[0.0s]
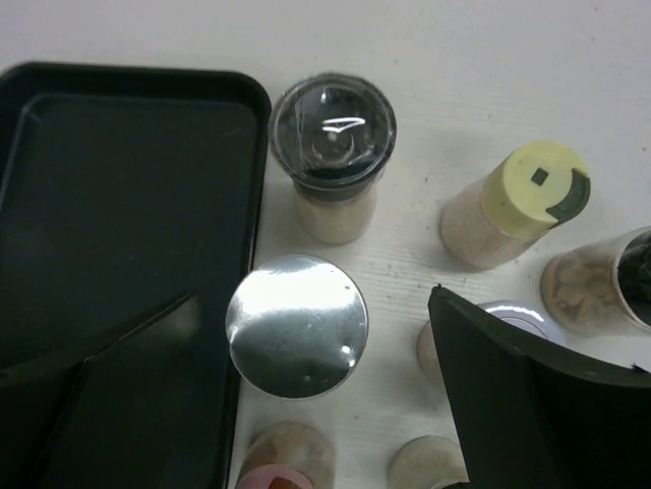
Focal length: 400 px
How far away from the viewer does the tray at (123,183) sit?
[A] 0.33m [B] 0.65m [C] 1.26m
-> A
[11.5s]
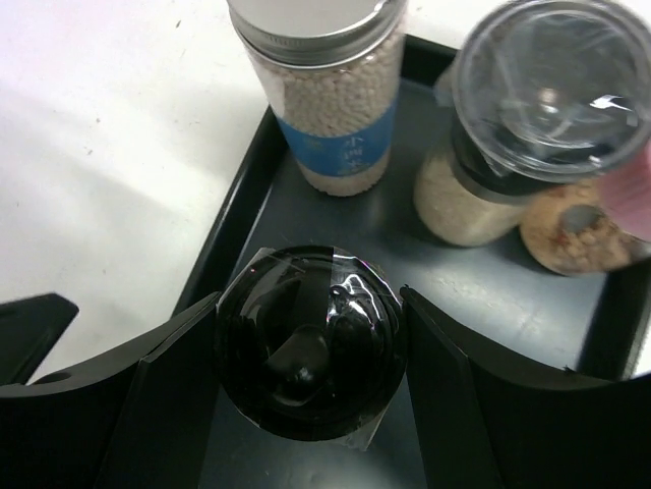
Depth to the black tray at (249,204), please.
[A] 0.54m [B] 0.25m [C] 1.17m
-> B
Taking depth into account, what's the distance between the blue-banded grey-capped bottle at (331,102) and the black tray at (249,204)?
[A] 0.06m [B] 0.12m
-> B
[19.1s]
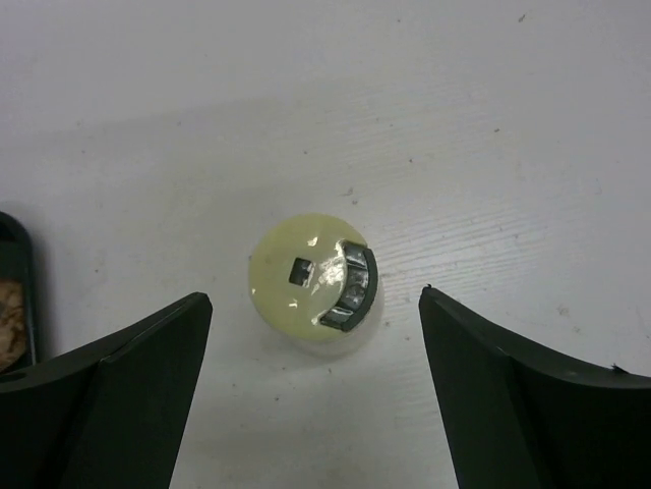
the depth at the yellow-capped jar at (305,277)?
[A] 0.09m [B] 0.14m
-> B
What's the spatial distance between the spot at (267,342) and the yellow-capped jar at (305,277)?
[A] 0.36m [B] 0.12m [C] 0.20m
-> B
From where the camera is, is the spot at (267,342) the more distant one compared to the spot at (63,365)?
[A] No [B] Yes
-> B
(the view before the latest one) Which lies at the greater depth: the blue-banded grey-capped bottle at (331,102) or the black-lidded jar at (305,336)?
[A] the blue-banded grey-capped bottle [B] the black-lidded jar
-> A
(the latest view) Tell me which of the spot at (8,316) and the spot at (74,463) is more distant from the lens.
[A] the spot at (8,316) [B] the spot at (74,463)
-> A
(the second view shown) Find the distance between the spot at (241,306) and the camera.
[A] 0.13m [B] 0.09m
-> A
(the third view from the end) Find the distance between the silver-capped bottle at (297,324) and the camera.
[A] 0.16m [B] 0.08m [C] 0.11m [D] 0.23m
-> A
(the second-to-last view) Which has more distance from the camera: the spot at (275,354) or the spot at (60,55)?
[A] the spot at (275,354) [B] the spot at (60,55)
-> B
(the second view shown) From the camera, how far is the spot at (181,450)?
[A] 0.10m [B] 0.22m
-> A
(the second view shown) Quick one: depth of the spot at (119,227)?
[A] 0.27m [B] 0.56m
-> A
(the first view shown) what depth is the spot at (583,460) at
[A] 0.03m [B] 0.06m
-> B
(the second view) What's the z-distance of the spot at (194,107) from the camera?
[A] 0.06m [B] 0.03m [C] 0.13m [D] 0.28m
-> D
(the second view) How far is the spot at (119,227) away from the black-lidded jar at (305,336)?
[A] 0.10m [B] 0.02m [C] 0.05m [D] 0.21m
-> D
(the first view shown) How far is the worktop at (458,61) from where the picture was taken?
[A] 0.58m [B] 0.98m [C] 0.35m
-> C
